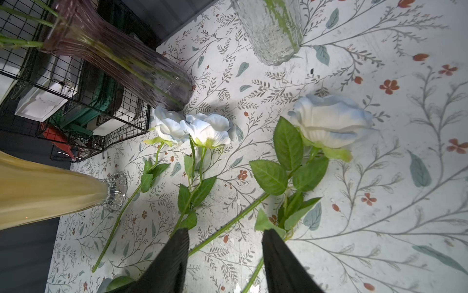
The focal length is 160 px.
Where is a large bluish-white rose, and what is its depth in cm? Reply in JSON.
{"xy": [207, 128], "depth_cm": 25.3}
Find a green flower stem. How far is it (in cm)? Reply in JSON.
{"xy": [257, 203], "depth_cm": 23.7}
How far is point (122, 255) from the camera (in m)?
0.360
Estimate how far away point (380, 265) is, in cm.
16.4
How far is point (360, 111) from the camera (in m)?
0.155
